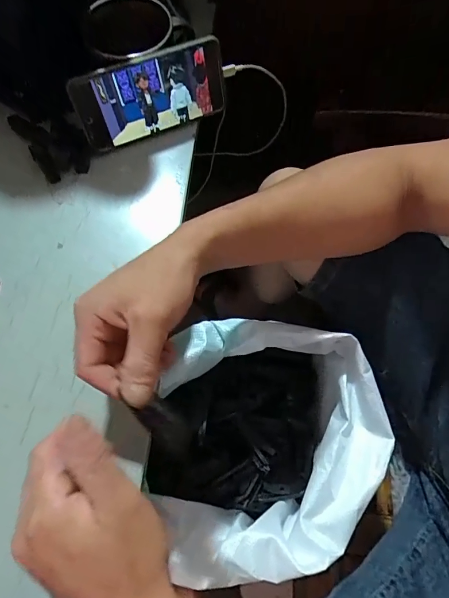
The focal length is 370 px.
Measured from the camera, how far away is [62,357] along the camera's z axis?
1.116 ft

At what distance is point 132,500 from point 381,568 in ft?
1.00

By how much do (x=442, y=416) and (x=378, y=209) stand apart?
0.25m

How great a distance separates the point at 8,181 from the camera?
0.40 metres

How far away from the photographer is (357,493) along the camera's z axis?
1.283 feet

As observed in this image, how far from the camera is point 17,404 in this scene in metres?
0.32

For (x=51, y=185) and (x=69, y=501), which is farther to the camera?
(x=51, y=185)

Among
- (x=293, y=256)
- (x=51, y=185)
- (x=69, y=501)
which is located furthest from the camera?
(x=51, y=185)

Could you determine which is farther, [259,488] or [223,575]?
[259,488]

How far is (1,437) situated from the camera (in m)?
0.32

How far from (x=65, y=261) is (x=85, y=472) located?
0.22 m

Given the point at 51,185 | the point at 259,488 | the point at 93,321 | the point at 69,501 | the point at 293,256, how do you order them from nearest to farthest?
1. the point at 69,501
2. the point at 93,321
3. the point at 293,256
4. the point at 51,185
5. the point at 259,488

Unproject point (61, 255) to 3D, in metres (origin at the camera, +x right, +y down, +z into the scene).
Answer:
(-0.162, -0.043, 0.373)

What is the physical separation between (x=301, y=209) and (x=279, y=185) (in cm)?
3.2

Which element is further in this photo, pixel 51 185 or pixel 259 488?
pixel 259 488

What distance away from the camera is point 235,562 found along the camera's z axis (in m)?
0.37

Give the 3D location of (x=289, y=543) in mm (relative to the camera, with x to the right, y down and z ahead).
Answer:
(66, 246, 377)

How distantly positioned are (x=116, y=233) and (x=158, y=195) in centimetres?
5.9

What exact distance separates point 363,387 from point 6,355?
1.175 ft

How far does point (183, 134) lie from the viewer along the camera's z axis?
428 millimetres

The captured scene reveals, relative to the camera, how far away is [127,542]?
21.6cm

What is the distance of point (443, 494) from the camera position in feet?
1.40

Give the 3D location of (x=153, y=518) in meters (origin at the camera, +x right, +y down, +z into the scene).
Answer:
(-0.044, 0.137, 0.234)
